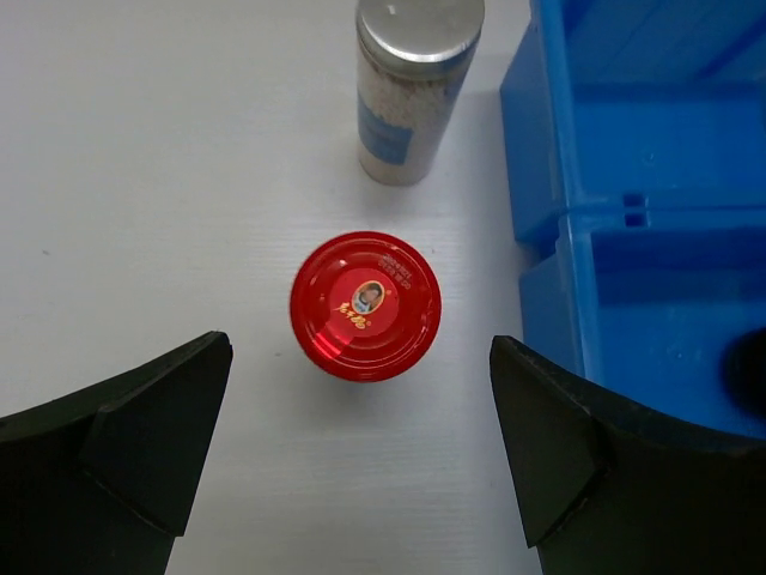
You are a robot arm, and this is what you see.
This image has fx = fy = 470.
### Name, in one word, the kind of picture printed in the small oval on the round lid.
Portrait

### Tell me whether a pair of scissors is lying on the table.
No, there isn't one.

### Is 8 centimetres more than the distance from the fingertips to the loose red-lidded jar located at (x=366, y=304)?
yes

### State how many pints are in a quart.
Two pints

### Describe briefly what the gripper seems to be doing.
Getting ready to grasp a jar

